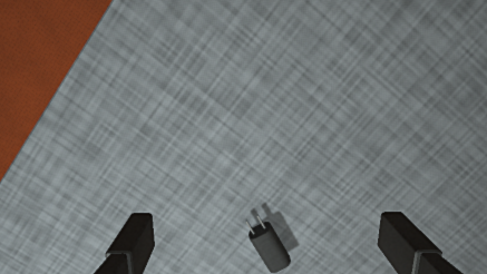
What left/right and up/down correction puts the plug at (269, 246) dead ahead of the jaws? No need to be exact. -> 20 millimeters right, 121 millimeters down
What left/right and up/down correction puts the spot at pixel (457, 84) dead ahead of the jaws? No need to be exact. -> 193 millimeters right, 36 millimeters up
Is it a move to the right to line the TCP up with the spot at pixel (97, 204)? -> No
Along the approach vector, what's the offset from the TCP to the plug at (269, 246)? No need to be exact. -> 184 millimeters
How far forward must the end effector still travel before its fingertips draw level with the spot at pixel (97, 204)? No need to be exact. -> 208 millimeters
